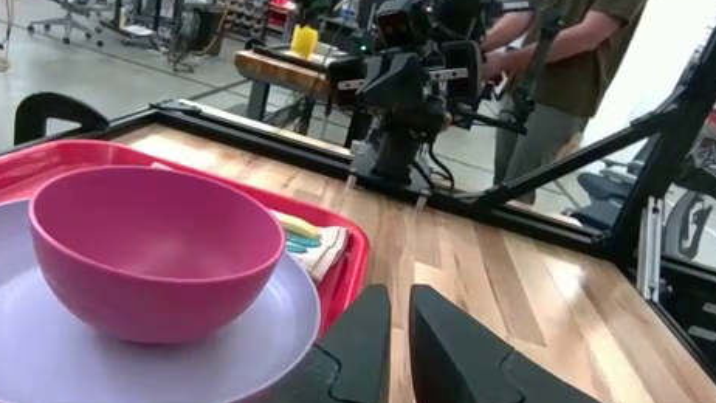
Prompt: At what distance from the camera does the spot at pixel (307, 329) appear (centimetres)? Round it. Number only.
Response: 35

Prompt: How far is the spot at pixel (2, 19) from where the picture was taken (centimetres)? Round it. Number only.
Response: 419

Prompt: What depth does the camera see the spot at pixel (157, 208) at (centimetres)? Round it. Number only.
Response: 38

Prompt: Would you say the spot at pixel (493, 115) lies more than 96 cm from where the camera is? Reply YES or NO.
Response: YES

